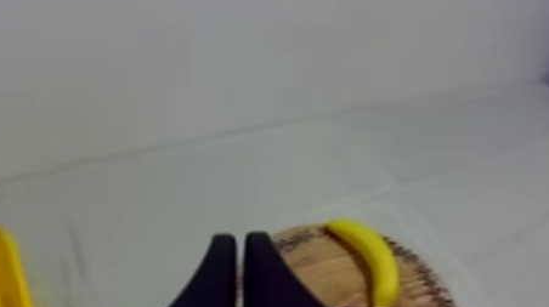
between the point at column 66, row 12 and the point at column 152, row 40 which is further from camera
It would be the point at column 152, row 40.

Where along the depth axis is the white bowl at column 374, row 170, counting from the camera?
I can't find the white bowl in this picture.

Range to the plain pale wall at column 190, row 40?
It's about 0.68 m away.

